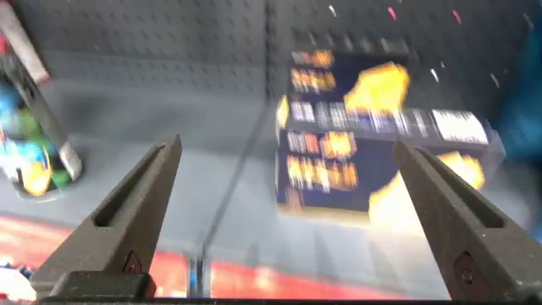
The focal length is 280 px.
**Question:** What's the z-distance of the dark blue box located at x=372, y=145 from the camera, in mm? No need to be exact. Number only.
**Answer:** 221

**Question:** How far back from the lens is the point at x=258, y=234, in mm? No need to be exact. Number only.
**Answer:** 260

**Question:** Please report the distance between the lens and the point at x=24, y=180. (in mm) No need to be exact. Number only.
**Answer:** 273

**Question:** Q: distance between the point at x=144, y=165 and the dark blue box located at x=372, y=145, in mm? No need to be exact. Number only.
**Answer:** 175

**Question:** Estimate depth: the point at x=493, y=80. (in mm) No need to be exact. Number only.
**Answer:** 347

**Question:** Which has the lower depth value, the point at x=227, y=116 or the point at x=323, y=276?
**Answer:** point at x=323, y=276

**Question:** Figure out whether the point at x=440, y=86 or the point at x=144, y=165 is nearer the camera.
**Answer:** point at x=144, y=165

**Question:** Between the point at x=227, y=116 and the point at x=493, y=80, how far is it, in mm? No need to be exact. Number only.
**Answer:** 355

